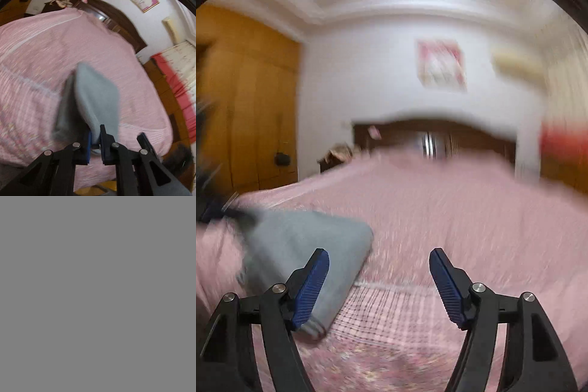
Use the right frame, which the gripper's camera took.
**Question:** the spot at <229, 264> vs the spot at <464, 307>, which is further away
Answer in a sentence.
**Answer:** Between the spot at <229, 264> and the spot at <464, 307>, the greater distance from the camera belongs to the spot at <229, 264>.

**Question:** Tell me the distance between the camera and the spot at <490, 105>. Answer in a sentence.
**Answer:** The depth of the spot at <490, 105> is 219.7cm.

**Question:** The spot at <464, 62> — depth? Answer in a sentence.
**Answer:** The range from the camera to the spot at <464, 62> is 215.5cm.

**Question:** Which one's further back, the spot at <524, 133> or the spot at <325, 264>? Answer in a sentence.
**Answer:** From the camera's viewpoint, the farther of the spot at <524, 133> and the spot at <325, 264> is the spot at <524, 133>.

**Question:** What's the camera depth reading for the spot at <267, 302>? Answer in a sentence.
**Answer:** From the lens, the spot at <267, 302> is about 5.7cm away.

